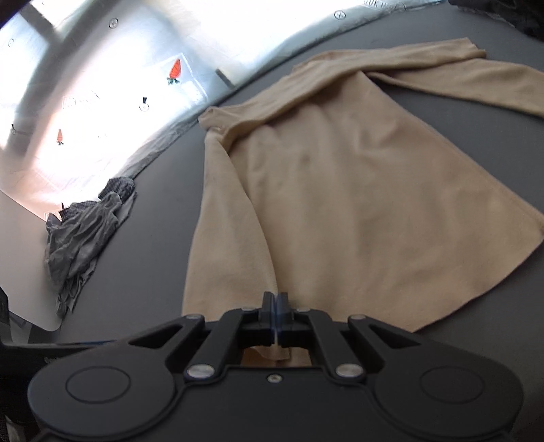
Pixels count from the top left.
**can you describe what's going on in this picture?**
a tan long-sleeved garment is spread out on a dark grey surface, with a black gripper reaching over its near edge. there's a crumpled grey cloth off to the left and a pale, shiny sheet with little printed pictures along the back.

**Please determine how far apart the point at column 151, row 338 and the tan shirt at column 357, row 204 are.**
6.6 inches

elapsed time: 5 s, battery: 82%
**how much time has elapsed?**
5 seconds have elapsed.

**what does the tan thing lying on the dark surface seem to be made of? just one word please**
fabric

